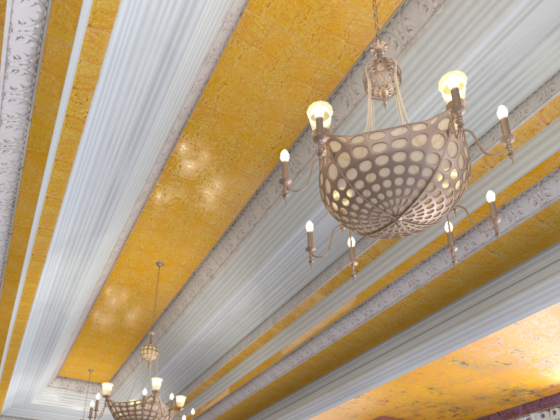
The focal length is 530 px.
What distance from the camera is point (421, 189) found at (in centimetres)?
235

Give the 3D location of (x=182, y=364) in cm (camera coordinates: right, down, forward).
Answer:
(-148, 227, 764)

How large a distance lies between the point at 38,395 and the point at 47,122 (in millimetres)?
7536

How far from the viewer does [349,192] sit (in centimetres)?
242

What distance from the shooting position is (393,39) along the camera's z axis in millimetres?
4099

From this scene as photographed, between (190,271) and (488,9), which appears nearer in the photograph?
(488,9)

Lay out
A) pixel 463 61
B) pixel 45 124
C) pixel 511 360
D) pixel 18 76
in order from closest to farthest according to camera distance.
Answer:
pixel 18 76 → pixel 45 124 → pixel 463 61 → pixel 511 360

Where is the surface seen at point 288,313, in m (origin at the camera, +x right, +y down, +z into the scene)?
(0.09, 1.11, 5.71)

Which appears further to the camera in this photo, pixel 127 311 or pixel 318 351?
pixel 127 311

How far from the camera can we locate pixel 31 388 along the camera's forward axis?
8486mm

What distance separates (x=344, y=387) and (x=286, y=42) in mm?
3329

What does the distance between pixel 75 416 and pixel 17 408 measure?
3.37 ft

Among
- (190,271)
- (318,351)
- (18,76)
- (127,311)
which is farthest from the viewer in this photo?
(127,311)

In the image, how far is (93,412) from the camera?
9.56 metres

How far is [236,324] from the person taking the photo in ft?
21.4

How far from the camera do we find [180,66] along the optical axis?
3.84 meters

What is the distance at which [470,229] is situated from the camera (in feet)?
13.7

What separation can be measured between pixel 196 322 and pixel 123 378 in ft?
10.4

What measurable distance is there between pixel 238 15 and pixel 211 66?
44 centimetres

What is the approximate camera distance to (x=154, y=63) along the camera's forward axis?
3782 mm

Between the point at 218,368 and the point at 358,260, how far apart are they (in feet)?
10.1

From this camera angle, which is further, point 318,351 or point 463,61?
point 318,351

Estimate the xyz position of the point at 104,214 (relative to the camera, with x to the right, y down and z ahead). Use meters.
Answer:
(-1.59, 0.05, 4.95)
